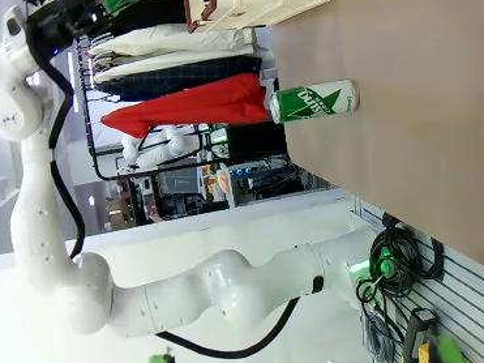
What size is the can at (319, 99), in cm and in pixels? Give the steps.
Physical size ≈ 14.0 cm
Edge pixels: (270, 108), (357, 94)
Size in the image = √((357 - 270)² + (108 - 94)²) = 88 px
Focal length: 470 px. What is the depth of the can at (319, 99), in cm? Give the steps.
Depth = focal length × physical size / size in the image = 470 × 14.0 / 88 = 74.8 cm
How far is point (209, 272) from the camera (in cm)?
99.3
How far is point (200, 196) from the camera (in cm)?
406.5
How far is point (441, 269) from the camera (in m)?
0.85
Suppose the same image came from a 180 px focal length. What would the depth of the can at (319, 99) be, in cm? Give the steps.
Depth = focal length × physical size / size in the image = 180 × 14.0 / 88 = 28.6 cm
